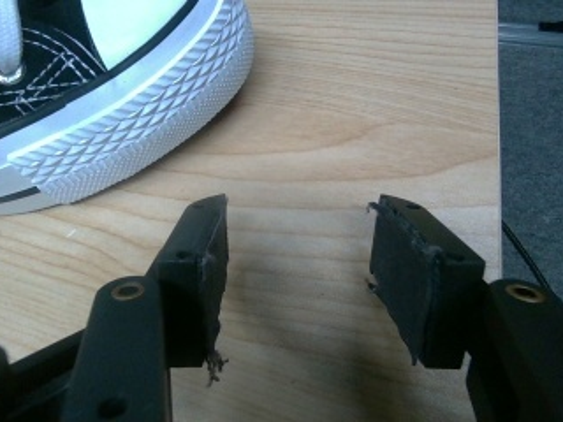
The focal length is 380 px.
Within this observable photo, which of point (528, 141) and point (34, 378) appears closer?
point (34, 378)

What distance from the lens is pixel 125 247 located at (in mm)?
121

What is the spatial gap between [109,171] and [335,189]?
73 millimetres

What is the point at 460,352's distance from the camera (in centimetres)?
7.3

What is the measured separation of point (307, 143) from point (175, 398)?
91mm

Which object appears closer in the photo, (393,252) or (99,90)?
(393,252)

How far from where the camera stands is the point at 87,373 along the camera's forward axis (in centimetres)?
5.0

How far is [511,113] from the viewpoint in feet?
3.075

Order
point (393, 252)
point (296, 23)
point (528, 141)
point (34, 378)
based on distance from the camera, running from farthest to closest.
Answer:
point (528, 141)
point (296, 23)
point (393, 252)
point (34, 378)

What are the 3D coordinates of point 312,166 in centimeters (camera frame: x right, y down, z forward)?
(1.0, -1.6, 13.3)

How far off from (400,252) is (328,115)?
3.09 inches

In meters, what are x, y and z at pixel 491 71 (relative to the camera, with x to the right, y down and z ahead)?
(0.081, -0.054, 0.151)

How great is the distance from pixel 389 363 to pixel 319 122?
0.086m

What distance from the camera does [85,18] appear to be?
0.351 feet

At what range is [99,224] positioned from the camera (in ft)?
0.414

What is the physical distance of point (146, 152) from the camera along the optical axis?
121mm

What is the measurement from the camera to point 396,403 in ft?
0.310

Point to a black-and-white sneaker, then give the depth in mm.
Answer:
(109, 113), 108 mm
